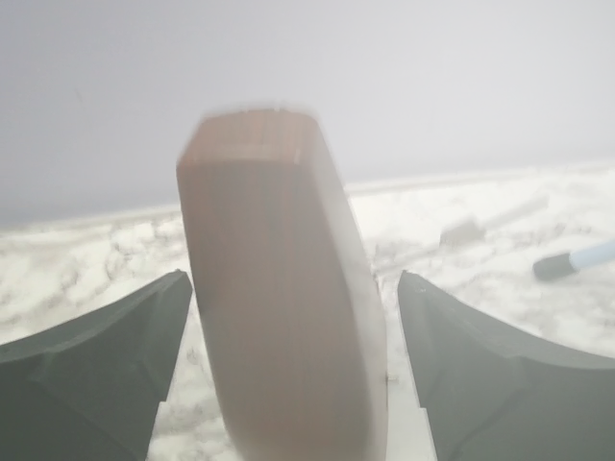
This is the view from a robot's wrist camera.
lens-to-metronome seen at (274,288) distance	12 cm.
